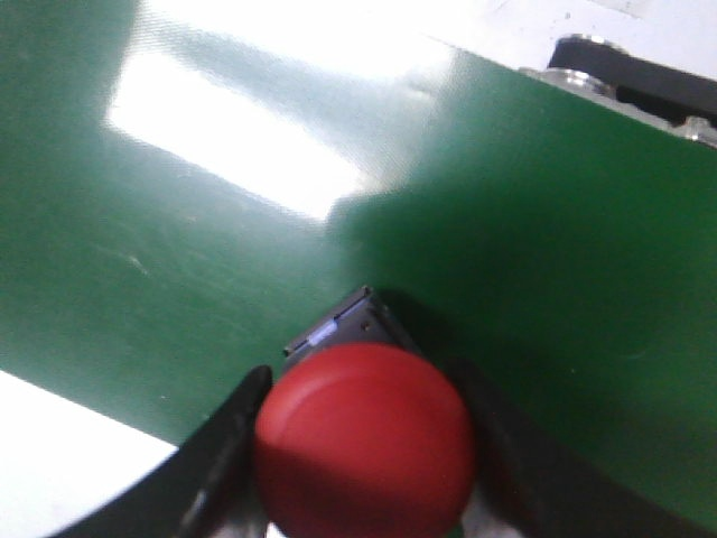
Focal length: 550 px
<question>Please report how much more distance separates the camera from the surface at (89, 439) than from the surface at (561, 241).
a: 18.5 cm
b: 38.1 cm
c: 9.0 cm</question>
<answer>c</answer>
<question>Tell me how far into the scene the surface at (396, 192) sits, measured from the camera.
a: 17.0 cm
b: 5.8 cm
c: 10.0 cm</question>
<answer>a</answer>
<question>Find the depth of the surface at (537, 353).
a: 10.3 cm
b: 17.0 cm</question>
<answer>b</answer>
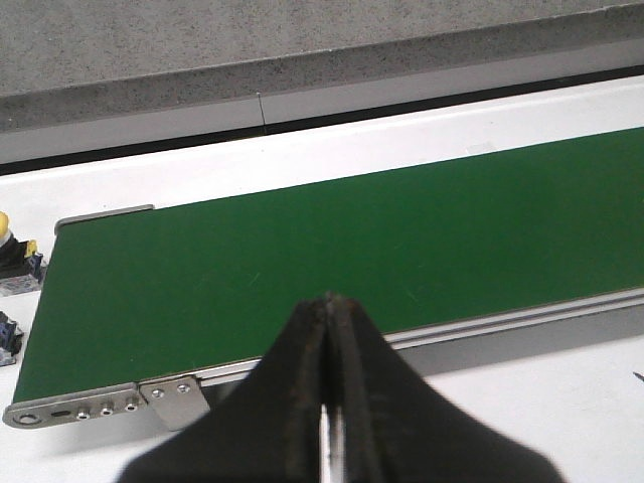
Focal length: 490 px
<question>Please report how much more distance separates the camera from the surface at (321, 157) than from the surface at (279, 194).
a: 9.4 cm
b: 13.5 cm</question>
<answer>b</answer>
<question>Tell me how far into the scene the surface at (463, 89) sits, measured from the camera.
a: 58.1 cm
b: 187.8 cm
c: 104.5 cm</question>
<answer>a</answer>
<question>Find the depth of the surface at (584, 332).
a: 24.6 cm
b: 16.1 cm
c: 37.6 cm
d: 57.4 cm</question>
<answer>c</answer>
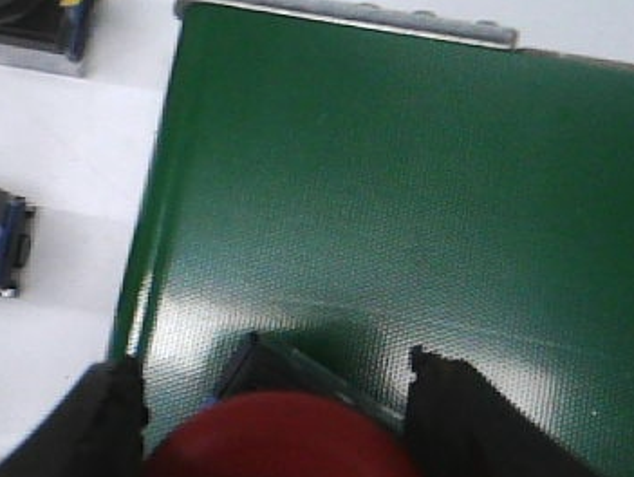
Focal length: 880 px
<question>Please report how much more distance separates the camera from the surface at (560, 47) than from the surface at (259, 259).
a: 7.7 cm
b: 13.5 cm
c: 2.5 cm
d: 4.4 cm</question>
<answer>a</answer>
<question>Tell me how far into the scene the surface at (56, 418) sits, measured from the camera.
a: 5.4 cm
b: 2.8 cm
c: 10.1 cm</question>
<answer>c</answer>
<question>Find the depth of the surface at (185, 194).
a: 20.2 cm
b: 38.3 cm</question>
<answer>a</answer>
